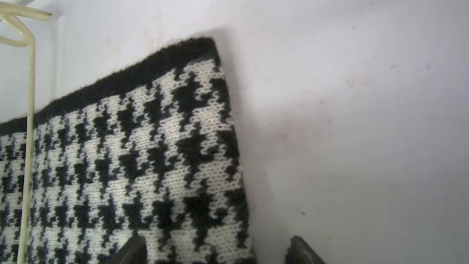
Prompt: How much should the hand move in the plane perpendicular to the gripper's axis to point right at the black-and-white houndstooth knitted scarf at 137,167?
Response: 0.043 meters left / 0.019 meters up

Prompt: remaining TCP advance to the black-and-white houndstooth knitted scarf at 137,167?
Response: About 0.032 meters

